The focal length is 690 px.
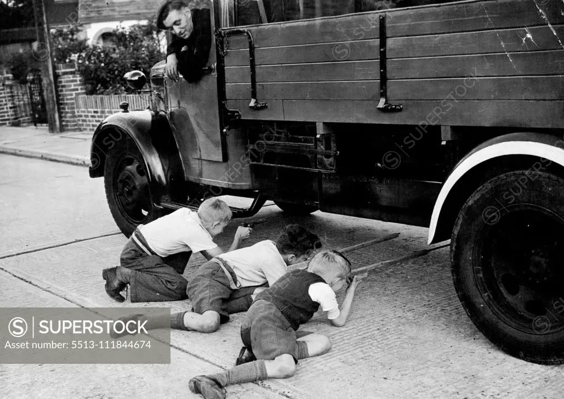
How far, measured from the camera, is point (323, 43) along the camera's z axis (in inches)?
168

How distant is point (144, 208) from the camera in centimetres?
622

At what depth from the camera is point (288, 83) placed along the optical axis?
457 cm

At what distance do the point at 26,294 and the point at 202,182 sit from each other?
161 centimetres

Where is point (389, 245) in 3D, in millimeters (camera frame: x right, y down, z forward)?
(901, 385, 5811)

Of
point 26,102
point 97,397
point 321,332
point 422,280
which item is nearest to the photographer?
point 97,397

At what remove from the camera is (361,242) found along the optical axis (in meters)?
5.97

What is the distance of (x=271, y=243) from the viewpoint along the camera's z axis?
4.32 meters

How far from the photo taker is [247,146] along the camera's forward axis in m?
5.33

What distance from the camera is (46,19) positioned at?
15.7 m

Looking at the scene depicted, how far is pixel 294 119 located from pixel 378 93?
2.49ft

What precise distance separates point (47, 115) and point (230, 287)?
14.4 metres

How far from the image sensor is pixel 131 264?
4.75 m

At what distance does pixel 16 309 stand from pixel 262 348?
80.8 inches

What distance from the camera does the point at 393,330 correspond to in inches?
157

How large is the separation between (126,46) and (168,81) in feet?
32.9

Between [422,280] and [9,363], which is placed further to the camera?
[422,280]

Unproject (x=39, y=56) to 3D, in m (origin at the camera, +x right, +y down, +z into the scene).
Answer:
(-5.48, -3.23, 15.64)

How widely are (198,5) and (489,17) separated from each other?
258 cm

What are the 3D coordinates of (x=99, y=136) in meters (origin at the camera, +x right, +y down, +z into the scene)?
(-1.72, -0.59, 6.51)

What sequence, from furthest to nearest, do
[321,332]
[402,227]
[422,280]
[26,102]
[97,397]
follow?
[26,102]
[402,227]
[422,280]
[321,332]
[97,397]

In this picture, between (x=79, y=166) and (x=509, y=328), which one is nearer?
(x=509, y=328)
